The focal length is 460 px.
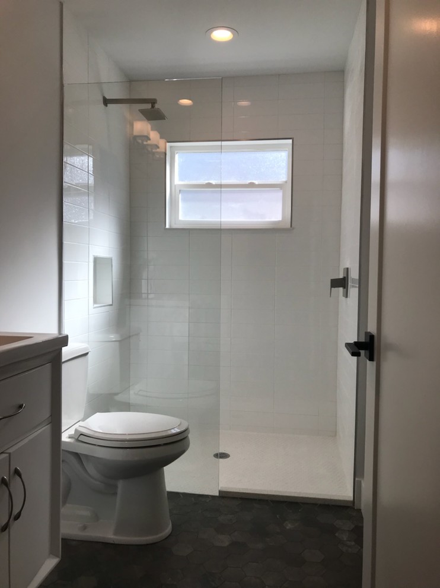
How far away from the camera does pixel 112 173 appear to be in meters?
2.43

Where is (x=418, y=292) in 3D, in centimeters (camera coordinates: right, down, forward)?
(38, 0, 88)

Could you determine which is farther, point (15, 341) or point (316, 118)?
point (316, 118)

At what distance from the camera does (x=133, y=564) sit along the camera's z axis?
183cm

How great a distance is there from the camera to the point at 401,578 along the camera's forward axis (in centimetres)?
95

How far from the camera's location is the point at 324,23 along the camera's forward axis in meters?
2.50

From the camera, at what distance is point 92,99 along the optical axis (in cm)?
241

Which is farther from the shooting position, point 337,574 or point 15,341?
point 337,574

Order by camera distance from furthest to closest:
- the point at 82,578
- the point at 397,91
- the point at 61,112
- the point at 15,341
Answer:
the point at 61,112
the point at 82,578
the point at 15,341
the point at 397,91

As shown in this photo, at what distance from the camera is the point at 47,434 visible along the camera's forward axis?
4.62 feet

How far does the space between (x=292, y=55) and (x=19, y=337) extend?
7.93 feet

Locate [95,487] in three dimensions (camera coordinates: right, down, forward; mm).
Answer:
(-564, 874, 2094)

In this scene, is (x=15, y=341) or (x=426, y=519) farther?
(x=15, y=341)

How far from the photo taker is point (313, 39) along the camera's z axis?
8.78 ft

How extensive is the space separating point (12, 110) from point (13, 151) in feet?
0.53

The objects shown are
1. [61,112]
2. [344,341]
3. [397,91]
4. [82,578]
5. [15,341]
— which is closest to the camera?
[397,91]

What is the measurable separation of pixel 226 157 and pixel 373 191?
2.27m

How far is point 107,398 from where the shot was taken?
242 centimetres

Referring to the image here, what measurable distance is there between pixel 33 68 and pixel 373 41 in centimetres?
154

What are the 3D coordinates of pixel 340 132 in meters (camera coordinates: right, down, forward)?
(0.82, -1.11, 3.18)

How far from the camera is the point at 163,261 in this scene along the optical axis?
2.39 metres

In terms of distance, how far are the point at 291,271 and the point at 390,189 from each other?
85.2 inches

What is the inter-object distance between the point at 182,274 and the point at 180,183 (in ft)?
1.55
